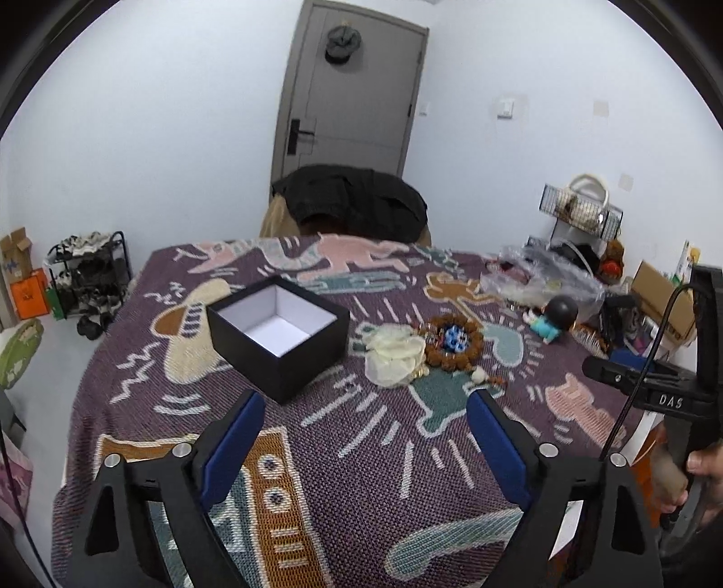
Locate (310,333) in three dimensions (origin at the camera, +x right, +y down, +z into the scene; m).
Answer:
(-0.065, 0.023, 0.334)

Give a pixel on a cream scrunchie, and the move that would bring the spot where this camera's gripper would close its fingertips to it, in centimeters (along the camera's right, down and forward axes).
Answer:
[393, 354], offset (3.3, 1.0, 17.2)

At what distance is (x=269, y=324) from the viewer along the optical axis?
34.2 cm

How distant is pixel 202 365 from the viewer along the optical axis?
10.33 inches

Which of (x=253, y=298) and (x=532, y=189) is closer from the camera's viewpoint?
(x=253, y=298)

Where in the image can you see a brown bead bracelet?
[451, 344]

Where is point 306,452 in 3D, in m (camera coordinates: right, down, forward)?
(-0.048, 0.114, 0.208)

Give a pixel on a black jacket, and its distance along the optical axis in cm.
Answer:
(349, 203), 77.9 cm

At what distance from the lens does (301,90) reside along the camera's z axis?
123.6cm

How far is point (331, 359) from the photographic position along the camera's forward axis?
296 millimetres

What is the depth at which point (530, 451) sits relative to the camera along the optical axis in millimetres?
67

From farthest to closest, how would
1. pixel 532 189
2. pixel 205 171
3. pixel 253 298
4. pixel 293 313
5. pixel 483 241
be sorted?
pixel 205 171 > pixel 483 241 > pixel 532 189 > pixel 293 313 > pixel 253 298

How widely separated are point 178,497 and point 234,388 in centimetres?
21.9

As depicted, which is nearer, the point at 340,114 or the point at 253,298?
the point at 253,298

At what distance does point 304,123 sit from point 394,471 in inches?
70.35

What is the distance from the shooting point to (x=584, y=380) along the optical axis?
335 mm

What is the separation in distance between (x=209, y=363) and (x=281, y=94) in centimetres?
168.4

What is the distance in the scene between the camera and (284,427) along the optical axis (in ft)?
0.738

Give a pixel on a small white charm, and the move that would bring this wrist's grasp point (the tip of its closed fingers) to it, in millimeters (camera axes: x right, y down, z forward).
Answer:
(478,374), offset (136, 36, 175)

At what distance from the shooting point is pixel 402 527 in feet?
0.533

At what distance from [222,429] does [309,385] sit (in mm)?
199
